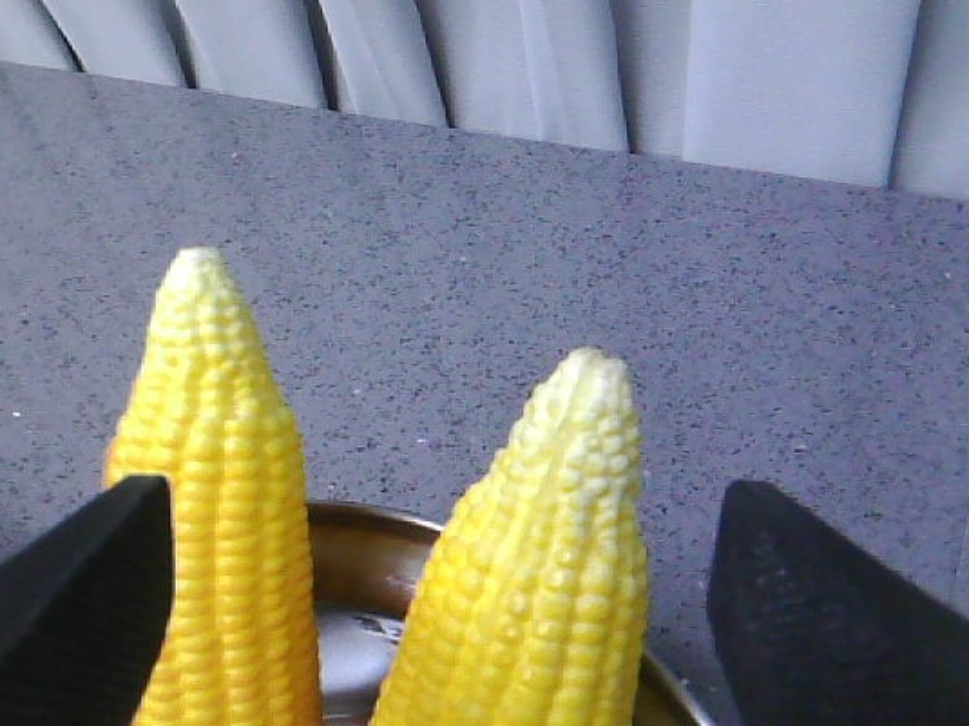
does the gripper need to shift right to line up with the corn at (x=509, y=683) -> Yes
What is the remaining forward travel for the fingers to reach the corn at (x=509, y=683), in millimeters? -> Approx. 25 millimeters
